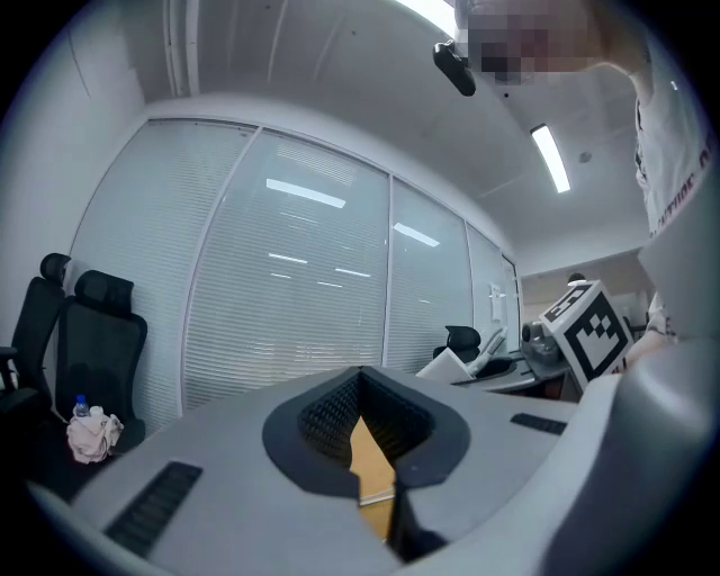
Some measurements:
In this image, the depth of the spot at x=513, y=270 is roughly 253.0cm.
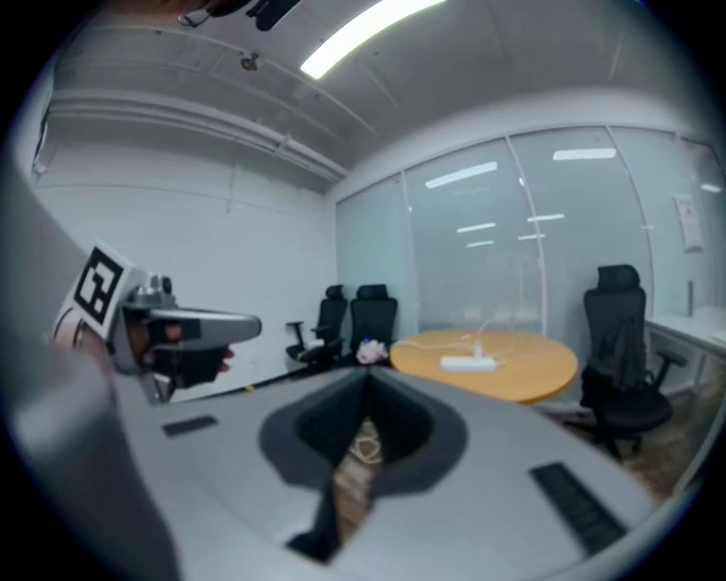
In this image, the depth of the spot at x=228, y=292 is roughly 143.9cm.
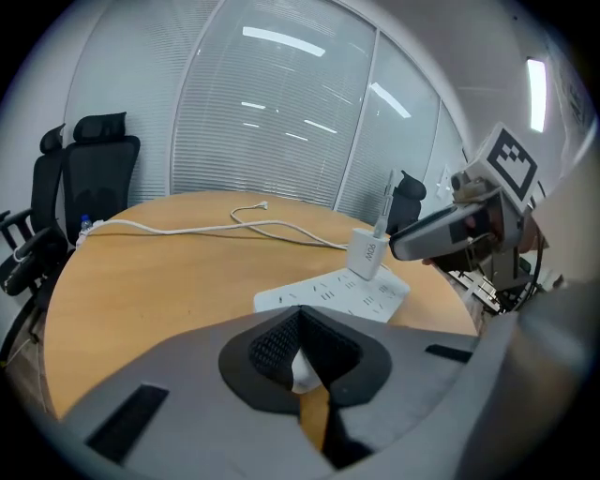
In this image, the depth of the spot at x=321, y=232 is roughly 38.6cm.
